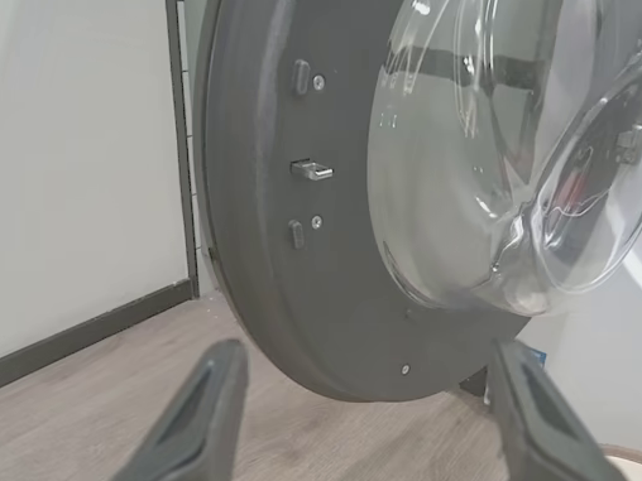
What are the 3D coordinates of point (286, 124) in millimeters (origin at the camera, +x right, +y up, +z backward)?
(-17, 59, -327)

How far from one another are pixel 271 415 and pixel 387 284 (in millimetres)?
579

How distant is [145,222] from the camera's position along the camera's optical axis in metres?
1.141

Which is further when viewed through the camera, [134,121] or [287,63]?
[134,121]

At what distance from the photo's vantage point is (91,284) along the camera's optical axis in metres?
1.094

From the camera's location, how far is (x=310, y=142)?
341mm

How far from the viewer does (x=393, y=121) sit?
14.29 inches

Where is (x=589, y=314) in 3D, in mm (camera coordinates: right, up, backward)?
(332, -92, -736)

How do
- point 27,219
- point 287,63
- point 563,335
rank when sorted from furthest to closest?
1. point 27,219
2. point 563,335
3. point 287,63

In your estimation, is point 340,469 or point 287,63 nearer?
point 287,63

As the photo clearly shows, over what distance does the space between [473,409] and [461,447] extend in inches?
3.63

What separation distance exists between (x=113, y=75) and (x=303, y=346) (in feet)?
2.452

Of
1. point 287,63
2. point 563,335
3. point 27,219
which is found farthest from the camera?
point 27,219

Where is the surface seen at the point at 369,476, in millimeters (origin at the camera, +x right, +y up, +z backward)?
(65, -317, -813)

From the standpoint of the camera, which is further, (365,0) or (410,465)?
(410,465)

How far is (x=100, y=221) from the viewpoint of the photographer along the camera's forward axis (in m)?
1.065

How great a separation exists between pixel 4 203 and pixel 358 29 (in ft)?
2.513

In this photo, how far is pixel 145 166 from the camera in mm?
1096

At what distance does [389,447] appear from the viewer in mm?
863

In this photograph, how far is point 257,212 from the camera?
13.27 inches

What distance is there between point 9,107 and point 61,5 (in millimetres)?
157

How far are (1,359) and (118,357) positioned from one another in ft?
0.569

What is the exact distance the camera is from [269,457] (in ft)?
2.813
